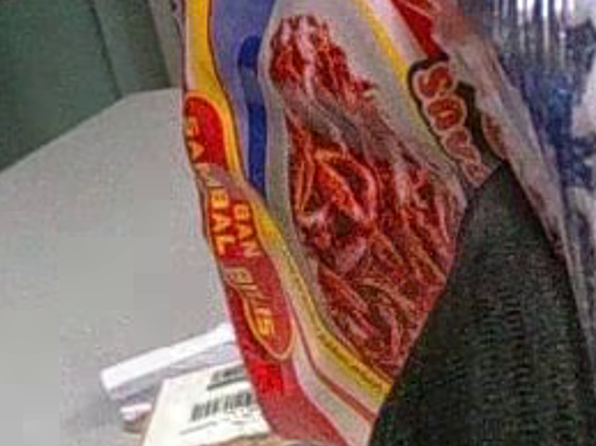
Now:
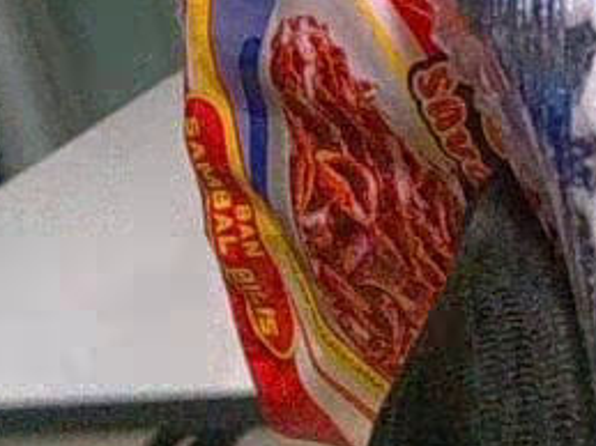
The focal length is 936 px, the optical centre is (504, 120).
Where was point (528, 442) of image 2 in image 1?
on the gripper
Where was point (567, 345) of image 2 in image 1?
on the gripper
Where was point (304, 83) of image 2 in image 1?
moved
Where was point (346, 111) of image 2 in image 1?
moved
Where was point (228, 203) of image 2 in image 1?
on the gripper
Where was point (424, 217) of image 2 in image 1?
moved
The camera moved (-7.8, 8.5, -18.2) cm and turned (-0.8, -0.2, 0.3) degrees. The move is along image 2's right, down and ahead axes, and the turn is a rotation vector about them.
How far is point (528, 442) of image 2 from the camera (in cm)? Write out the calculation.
Same point in image 1: it moves with the camera, so can't triangulate
Depth ≈ 5.9 cm
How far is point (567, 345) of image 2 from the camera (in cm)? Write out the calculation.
Same point in image 1: it moves with the camera, so can't triangulate
Depth ≈ 6.4 cm
